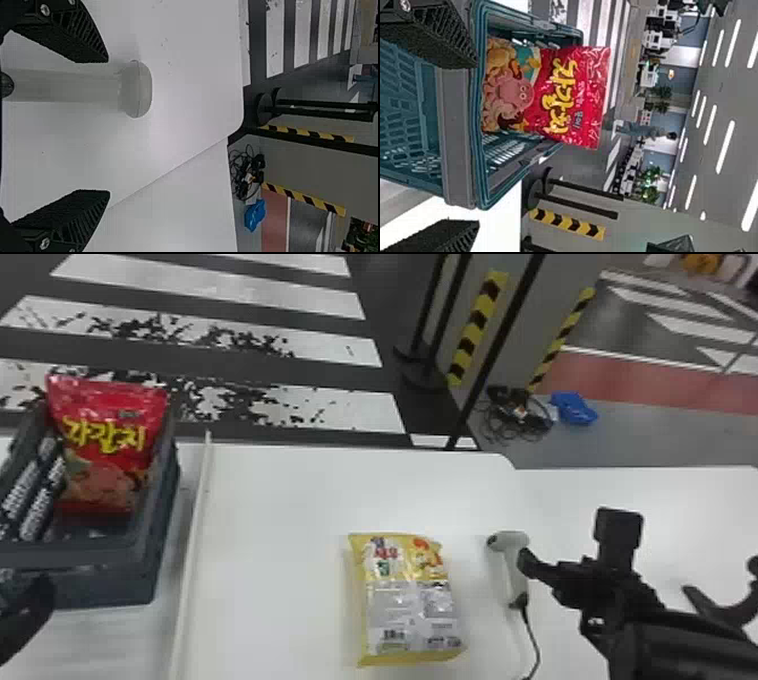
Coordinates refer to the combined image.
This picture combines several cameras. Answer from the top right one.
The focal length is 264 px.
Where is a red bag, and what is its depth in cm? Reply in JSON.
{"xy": [575, 96], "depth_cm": 44.0}
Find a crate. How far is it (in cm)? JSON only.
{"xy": [457, 140], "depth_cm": 24.3}
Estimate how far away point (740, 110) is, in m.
5.44
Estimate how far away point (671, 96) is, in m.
13.90
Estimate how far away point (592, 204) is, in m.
3.14
